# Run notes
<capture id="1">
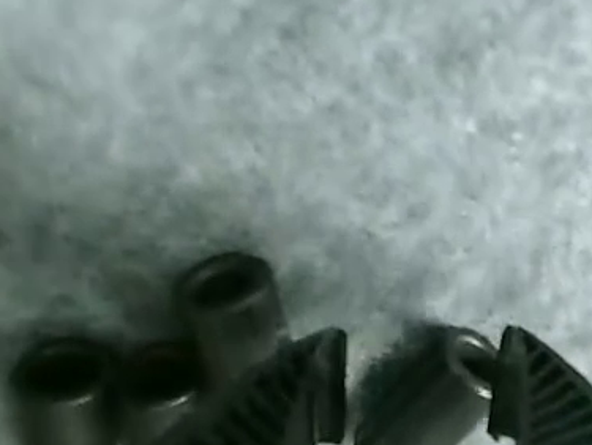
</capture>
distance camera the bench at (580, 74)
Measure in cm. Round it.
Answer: 11
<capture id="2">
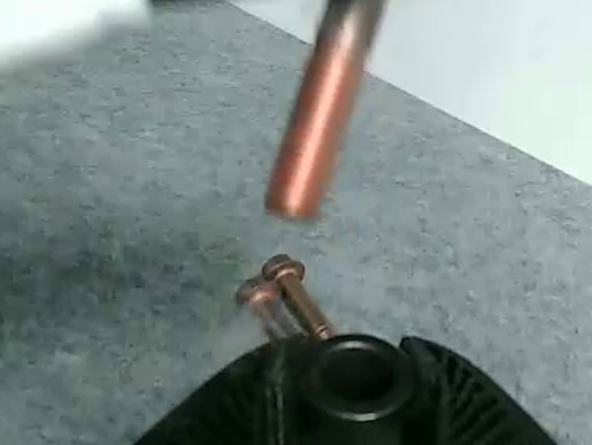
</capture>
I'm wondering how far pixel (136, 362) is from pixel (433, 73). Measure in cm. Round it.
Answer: 36
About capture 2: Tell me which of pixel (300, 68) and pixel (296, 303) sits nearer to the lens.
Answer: pixel (296, 303)
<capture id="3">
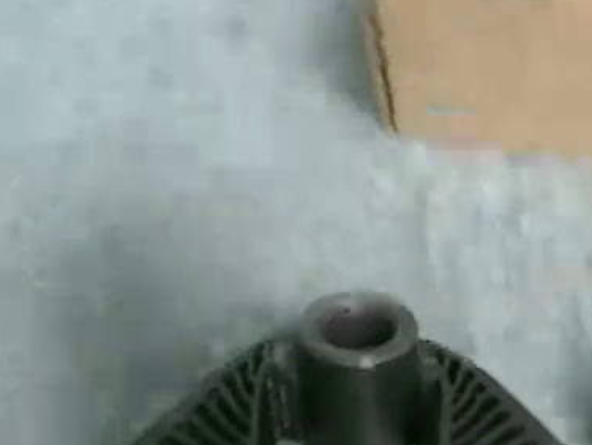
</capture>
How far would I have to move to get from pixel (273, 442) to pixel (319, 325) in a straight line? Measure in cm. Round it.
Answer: 2
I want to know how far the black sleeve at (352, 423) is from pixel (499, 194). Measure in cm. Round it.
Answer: 8
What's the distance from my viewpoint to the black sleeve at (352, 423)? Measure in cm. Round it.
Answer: 11
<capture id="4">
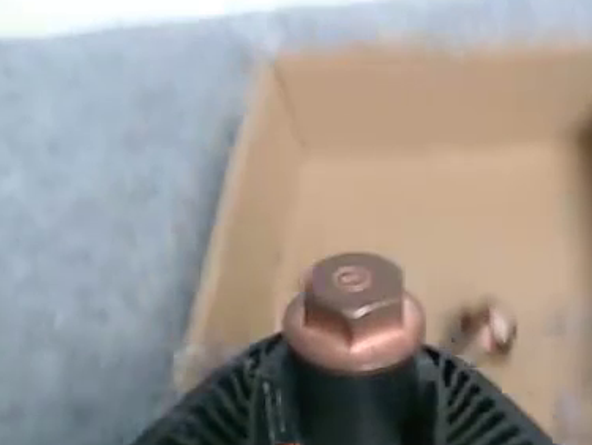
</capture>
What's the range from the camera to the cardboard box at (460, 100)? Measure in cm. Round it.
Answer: 28
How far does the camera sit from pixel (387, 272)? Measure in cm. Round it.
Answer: 10
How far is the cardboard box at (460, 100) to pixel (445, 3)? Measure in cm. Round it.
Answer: 12
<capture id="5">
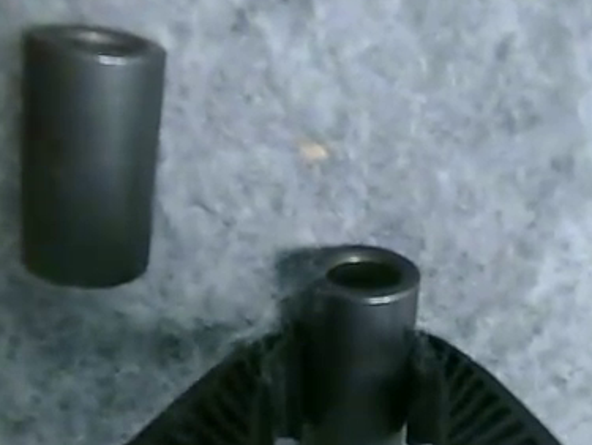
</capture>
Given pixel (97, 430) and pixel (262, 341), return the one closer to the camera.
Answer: pixel (262, 341)
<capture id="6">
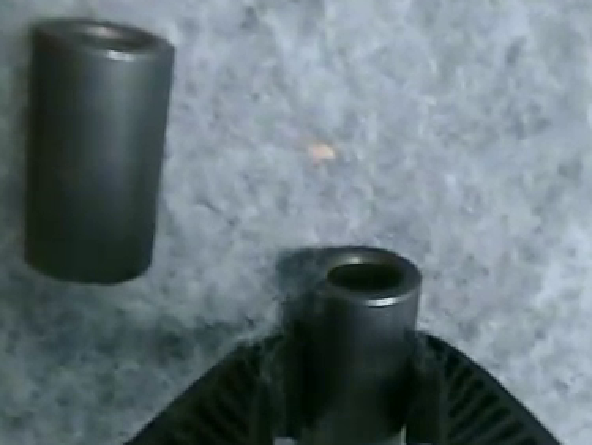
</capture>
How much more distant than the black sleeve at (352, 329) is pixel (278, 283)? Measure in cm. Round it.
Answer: 3
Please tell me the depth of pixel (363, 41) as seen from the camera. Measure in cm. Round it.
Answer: 12
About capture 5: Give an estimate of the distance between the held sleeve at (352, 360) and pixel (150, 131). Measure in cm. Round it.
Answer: 5
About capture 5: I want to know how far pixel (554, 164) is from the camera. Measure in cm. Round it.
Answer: 13
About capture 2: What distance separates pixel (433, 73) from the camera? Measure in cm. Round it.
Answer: 55
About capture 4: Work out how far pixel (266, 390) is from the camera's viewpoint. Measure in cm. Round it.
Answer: 11
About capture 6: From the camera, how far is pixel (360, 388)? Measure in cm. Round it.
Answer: 12
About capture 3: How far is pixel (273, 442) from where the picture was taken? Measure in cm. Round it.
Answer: 11
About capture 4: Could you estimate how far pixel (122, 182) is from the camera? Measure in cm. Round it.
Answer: 33
